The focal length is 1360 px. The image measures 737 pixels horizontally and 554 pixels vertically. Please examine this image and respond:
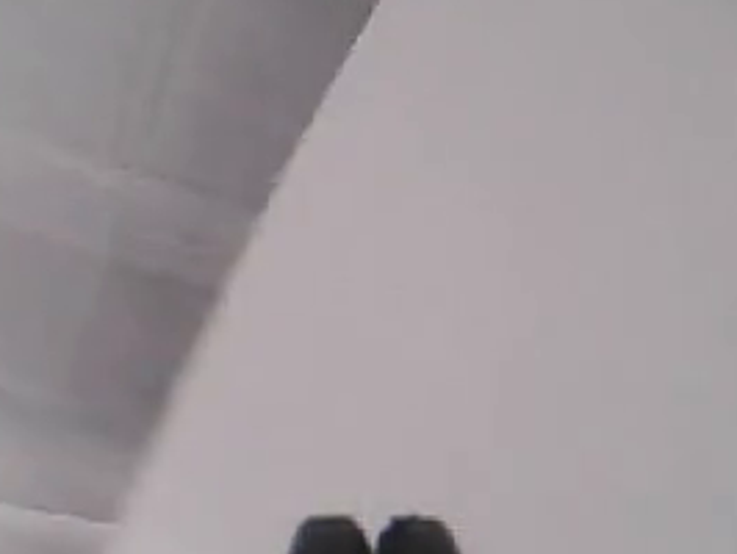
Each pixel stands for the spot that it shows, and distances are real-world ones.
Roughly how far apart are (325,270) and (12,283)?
0.977 feet

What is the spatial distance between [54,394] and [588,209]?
49.8cm

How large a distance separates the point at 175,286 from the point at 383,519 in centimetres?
37.5

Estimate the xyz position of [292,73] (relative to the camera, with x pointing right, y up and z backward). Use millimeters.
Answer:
(-45, 120, -800)

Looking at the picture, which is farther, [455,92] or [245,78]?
[245,78]

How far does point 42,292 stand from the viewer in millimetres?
810

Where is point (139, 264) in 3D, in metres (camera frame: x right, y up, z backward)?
(-0.138, 0.008, -0.819)

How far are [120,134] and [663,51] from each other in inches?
17.51

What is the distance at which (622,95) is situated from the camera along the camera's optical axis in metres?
0.420

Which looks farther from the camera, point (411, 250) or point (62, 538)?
point (62, 538)

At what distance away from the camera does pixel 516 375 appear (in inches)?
17.17

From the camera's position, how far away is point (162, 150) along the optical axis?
2.615 feet

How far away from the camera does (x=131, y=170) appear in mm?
796

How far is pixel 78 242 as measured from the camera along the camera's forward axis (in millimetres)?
805

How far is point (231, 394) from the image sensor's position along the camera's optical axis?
2.076 feet

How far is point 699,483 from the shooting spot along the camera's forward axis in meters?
0.350

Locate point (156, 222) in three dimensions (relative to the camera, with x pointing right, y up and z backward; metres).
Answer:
(-0.127, 0.032, -0.813)

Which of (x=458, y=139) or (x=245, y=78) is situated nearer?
(x=458, y=139)

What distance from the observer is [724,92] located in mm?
378

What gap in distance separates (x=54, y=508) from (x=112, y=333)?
12.2cm

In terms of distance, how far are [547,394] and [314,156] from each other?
0.789ft
